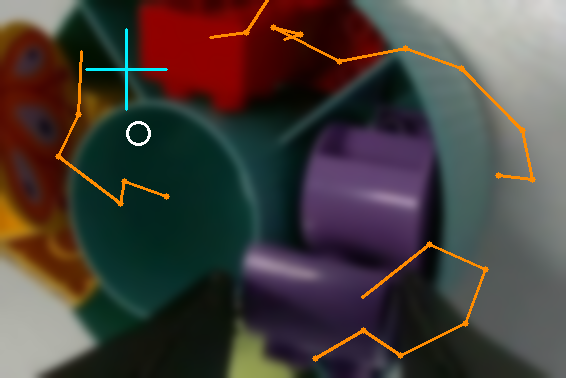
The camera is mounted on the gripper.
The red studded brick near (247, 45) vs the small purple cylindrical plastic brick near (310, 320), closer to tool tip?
The small purple cylindrical plastic brick.
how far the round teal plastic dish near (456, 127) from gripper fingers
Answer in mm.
Roughly 65 mm.
